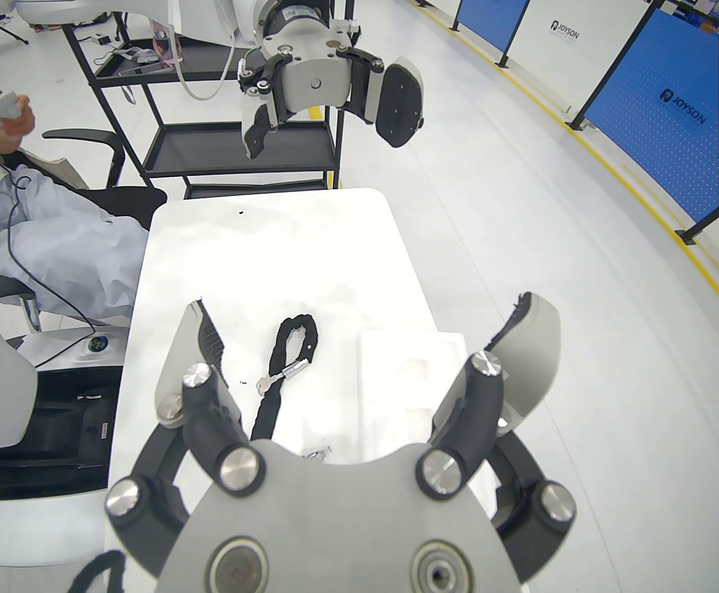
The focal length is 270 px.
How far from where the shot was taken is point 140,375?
0.462 meters

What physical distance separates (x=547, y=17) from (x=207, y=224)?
12.032 feet

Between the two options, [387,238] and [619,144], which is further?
[619,144]

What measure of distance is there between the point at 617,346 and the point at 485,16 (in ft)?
12.643

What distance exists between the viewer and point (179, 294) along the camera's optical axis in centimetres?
54.2

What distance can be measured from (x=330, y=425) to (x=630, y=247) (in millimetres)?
2256

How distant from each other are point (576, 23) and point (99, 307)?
3.787 m

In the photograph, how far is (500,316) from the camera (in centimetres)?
125.4

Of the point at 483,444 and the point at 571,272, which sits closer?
the point at 483,444

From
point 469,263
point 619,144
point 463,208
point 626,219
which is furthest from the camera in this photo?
point 619,144

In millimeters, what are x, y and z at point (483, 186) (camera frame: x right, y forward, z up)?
(888, 1736, 670)

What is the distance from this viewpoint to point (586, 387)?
1.132m

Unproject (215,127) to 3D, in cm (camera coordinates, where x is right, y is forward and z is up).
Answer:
(-57.7, 112.0, 69.0)

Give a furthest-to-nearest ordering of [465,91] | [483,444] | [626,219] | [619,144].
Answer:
[465,91] > [619,144] > [626,219] > [483,444]

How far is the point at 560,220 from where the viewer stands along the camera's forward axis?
164.8 cm

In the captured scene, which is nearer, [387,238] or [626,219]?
[387,238]

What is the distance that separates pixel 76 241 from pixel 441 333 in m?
0.778

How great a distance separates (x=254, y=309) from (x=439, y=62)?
356.5 centimetres

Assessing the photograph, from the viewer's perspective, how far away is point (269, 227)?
2.107 ft

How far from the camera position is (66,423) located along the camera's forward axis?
25.70 inches

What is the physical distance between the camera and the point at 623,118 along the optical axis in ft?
6.339

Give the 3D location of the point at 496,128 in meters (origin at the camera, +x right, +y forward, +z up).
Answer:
(1.236, 2.167, 1.347)

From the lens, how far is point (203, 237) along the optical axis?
61.0cm
